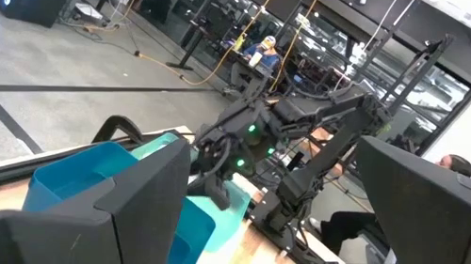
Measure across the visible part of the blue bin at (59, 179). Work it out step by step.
True size: about 18.1 cm
Edges: (25, 197), (123, 148)
Apparent size = sqrt((123 - 25)^2 + (197 - 148)^2) = 110 px
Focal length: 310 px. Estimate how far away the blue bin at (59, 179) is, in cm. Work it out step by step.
Distance = focal length * true size / apparent size = 310 * 18.1 / 110 = 51.0 cm
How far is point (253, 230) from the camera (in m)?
0.738
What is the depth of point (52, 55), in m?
2.734
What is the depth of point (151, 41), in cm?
499.4
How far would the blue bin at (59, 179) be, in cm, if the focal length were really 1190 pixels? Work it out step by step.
Distance = focal length * true size / apparent size = 1190 * 18.1 / 110 = 195.8 cm
